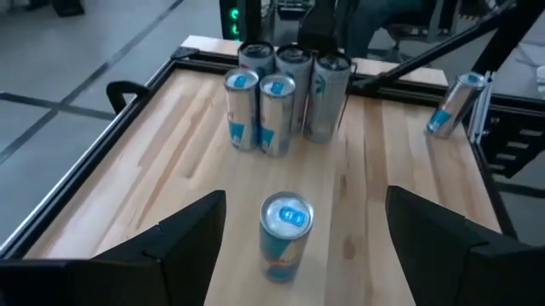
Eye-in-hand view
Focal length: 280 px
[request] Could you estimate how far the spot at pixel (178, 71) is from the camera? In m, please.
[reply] About 0.730 meters
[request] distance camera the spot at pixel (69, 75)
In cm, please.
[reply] About 219.8 centimeters
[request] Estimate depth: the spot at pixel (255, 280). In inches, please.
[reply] About 13.9 inches
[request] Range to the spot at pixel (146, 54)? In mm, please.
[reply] About 2433 millimeters
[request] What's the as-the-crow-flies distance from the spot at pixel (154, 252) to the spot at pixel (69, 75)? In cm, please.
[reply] About 276.7 centimeters
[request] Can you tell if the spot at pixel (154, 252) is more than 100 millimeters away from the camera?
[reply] Nope
